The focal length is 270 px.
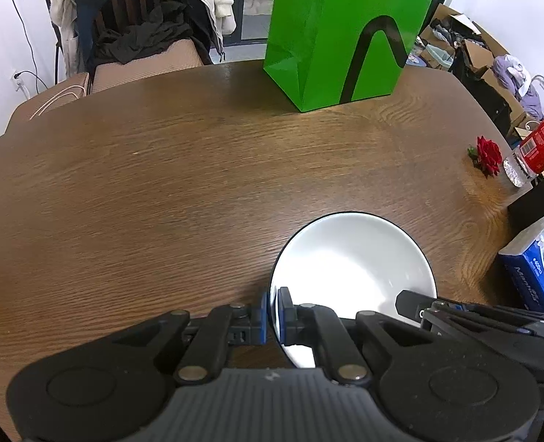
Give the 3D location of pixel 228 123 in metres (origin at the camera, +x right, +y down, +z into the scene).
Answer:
(-0.049, -0.109, 0.289)

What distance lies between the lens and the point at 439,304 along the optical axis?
145 mm

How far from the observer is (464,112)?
1.268 ft

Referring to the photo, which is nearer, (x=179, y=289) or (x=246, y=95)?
(x=179, y=289)

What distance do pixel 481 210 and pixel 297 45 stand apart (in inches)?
12.30

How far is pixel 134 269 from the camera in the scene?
0.689 ft

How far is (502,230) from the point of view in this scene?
0.283 m

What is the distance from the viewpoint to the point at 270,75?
33.4 centimetres

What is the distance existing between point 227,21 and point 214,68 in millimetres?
802

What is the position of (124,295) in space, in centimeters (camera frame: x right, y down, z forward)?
(-12.3, 6.1, 20.0)

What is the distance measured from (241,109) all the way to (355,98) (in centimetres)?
15.5

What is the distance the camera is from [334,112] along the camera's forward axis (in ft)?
1.050

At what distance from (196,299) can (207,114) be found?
0.203m

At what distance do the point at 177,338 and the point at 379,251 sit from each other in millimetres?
159

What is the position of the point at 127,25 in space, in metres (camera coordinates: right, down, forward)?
(-0.527, -0.713, 0.699)

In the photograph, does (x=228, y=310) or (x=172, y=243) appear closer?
(x=228, y=310)

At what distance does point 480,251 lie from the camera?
0.263 metres

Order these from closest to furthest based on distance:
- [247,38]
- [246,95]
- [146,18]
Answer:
[246,95], [146,18], [247,38]

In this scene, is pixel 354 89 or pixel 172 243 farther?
pixel 354 89

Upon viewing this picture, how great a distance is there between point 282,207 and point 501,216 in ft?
1.069

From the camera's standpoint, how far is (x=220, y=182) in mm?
256

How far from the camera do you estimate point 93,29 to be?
0.624 meters

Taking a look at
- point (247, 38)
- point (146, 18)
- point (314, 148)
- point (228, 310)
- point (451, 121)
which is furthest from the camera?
point (247, 38)
